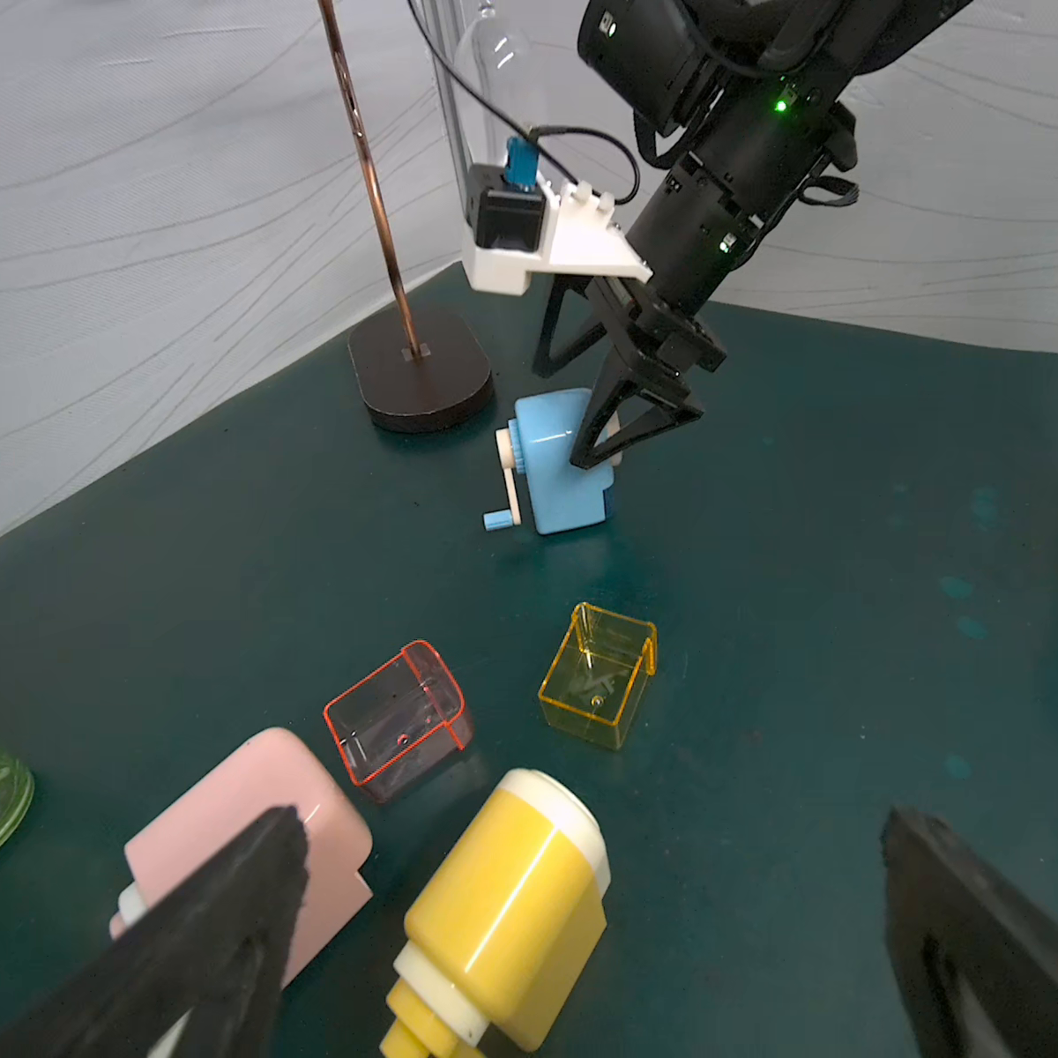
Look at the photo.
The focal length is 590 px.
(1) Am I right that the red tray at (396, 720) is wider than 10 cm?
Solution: No.
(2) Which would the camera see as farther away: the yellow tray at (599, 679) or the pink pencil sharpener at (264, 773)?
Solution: Between the pink pencil sharpener at (264, 773) and the yellow tray at (599, 679), the one that lies farther from the camera is the yellow tray.
